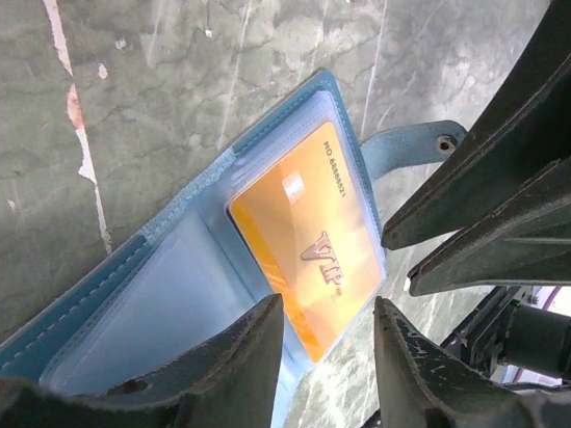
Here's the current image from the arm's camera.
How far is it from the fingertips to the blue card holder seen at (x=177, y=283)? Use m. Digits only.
0.048

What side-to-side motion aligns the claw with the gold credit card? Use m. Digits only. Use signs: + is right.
-0.012

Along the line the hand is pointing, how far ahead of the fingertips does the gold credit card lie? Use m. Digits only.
0.034

